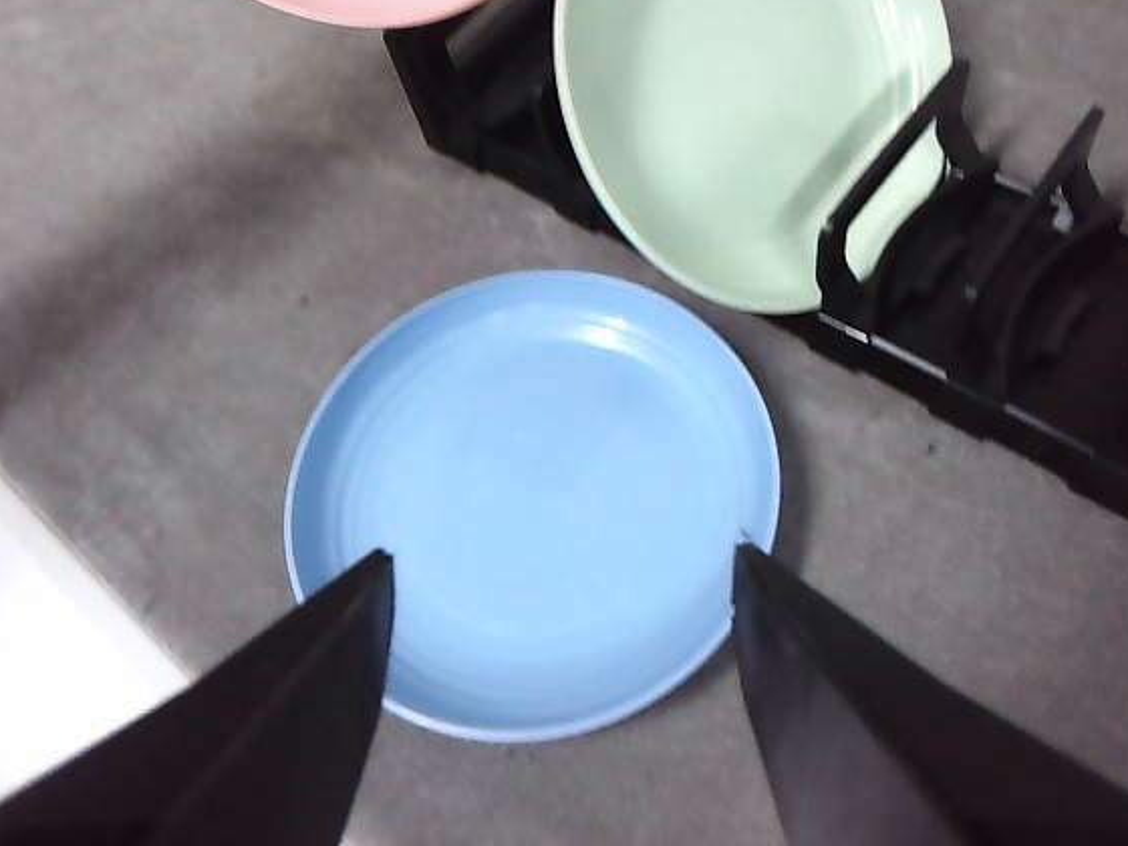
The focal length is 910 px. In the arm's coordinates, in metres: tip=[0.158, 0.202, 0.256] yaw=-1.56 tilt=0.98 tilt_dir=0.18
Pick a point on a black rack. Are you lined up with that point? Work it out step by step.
Black rack: at (1022, 311)
Spot straight below the gripper: (715, 821)
Error right in the picture ≈ 0.138 m
Error up in the picture ≈ 0.175 m
Picture right, in the arm's axes = (cos(yaw), sin(yaw)) = (cos(-1.56), sin(-1.56)) = (0.011, -1.000)
Picture up, in the arm's axes = (-sin(yaw), cos(yaw)) = (1.000, 0.011)
Move = error right × picture right + error up × picture up = 0.138 × (0.011, -1.000) + 0.175 × (1.000, 0.011) = (0.177, -0.136) m
Goal = tip + move = (0.158, 0.202) + (0.177, -0.136) = (0.335, 0.066) m
Distance to move = √(0.177² + (-0.136)²) = 0.223 m
Lined up (within 0.02 m)? 0.223 ≥ 0.02, so no
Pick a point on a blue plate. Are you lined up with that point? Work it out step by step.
Blue plate: at (552, 444)
Spot straight below the gripper: (715, 821)
Error right in the picture ≈ -0.055 m
Error up in the picture ≈ 0.145 m
Picture right, in the arm's axes = (cos(yaw), sin(yaw)) = (cos(-1.56), sin(-1.56)) = (0.011, -1.000)
Picture up, in the arm's axes = (-sin(yaw), cos(yaw)) = (1.000, 0.011)
Move = error right × picture right + error up × picture up = -0.055 × (0.011, -1.000) + 0.145 × (1.000, 0.011) = (0.144, 0.057) m
Goal = tip + move = (0.158, 0.202) + (0.144, 0.057) = (0.302, 0.259) m
Distance to move = √(0.144² + 0.057²) = 0.155 m
Lined up (within 0.02 m)? 0.155 ≥ 0.02, so no
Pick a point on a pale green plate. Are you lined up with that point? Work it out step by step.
Pale green plate: at (754, 35)
Spot straight below the gripper: (715, 821)
Error right in the picture ≈ 0.050 m
Error up in the picture ≈ 0.289 m
Picture right, in the arm's axes = (cos(yaw), sin(yaw)) = (cos(-1.56), sin(-1.56)) = (0.011, -1.000)
Picture up, in the arm's axes = (-sin(yaw), cos(yaw)) = (1.000, 0.011)
Move = error right × picture right + error up × picture up = 0.050 × (0.011, -1.000) + 0.289 × (1.000, 0.011) = (0.290, -0.047) m
Goal = tip + move = (0.158, 0.202) + (0.290, -0.047) = (0.448, 0.155) m
Distance to move = √(0.290² + (-0.047)²) = 0.294 m
Lined up (within 0.02 m)? 0.294 ≥ 0.02, so no
